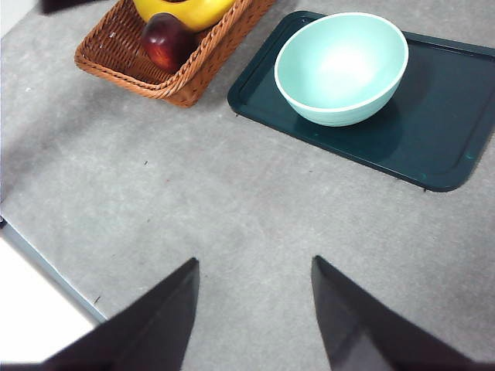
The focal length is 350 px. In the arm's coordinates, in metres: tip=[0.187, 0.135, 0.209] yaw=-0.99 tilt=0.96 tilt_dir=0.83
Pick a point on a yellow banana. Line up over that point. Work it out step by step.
Yellow banana: pixel (186, 11)
Spot straight below the gripper: (331, 340)
Offset right in the picture ≈ -0.132 m
Offset up in the picture ≈ 0.378 m
Picture right, in the arm's axes = (cos(yaw), sin(yaw)) = (cos(-0.99), sin(-0.99)) = (0.549, -0.836)
Picture up, in the arm's axes = (-sin(yaw), cos(yaw)) = (0.836, 0.549)
Move = offset right × picture right + offset up × picture up = -0.132 × (0.549, -0.836) + 0.378 × (0.836, 0.549) = (0.244, 0.318) m
Target = tip + move = (0.187, 0.135) + (0.244, 0.318) = (0.431, 0.453) m
Length of the move = √(0.244² + 0.318²) = 0.401 m
Lined up before the move (within 0.02 m)? 0.401 ≥ 0.02, so no
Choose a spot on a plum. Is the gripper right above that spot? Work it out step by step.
Plum: pixel (166, 42)
Spot straight below the gripper: (331, 340)
Offset right in the picture ≈ -0.145 m
Offset up in the picture ≈ 0.312 m
Picture right, in the arm's axes = (cos(yaw), sin(yaw)) = (cos(-0.99), sin(-0.99)) = (0.549, -0.836)
Picture up, in the arm's axes = (-sin(yaw), cos(yaw)) = (0.836, 0.549)
Move = offset right × picture right + offset up × picture up = -0.145 × (0.549, -0.836) + 0.312 × (0.836, 0.549) = (0.181, 0.293) m
Target = tip + move = (0.187, 0.135) + (0.181, 0.293) = (0.368, 0.428) m
Length of the move = √(0.181² + 0.293²) = 0.344 m
Lined up (within 0.02 m)? 0.344 ≥ 0.02, so no
